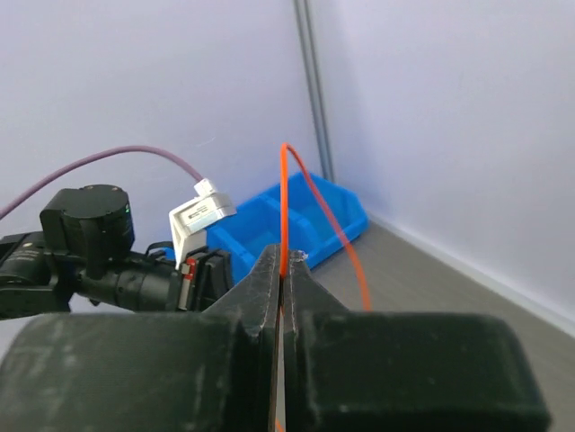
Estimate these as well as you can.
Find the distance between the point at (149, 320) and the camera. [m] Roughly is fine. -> 0.03 meters
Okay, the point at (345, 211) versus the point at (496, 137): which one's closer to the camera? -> the point at (496, 137)
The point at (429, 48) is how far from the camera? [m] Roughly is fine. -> 0.59 meters
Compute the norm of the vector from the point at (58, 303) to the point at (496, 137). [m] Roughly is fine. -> 0.64 meters
